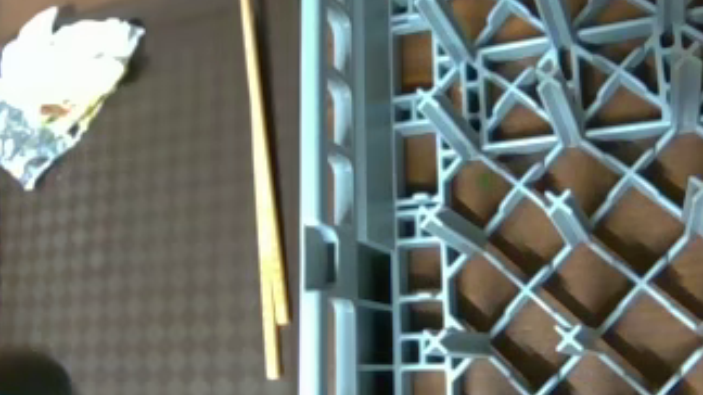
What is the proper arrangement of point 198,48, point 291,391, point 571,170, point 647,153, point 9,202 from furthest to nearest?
point 9,202 > point 198,48 > point 291,391 > point 571,170 > point 647,153

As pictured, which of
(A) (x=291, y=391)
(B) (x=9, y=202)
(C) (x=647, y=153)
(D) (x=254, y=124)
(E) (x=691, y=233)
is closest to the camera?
(E) (x=691, y=233)

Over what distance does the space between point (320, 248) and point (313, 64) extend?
87mm

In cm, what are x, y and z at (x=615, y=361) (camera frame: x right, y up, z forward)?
(12.4, -7.7, 33.1)

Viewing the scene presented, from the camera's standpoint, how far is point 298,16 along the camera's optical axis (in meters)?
0.46

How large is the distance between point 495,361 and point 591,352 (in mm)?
47

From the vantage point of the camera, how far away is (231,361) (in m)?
0.43

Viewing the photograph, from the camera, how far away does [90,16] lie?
544 millimetres

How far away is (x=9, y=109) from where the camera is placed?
528 mm

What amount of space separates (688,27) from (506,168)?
111 mm

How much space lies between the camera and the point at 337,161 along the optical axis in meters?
0.34

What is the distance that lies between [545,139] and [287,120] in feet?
0.54

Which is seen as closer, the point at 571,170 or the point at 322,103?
the point at 322,103

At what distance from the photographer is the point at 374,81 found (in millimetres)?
390

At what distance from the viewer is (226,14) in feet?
1.59

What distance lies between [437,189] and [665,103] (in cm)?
12.3

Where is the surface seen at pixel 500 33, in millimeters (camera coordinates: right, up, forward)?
(82, 91, 394)

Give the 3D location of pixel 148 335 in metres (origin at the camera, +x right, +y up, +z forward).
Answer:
(-0.132, -0.090, 0.455)

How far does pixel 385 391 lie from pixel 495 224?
0.10 metres

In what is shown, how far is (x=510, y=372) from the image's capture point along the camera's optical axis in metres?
0.35

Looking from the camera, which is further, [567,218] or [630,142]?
[630,142]

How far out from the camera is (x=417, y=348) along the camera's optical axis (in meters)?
0.37

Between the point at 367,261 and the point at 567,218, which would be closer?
the point at 567,218
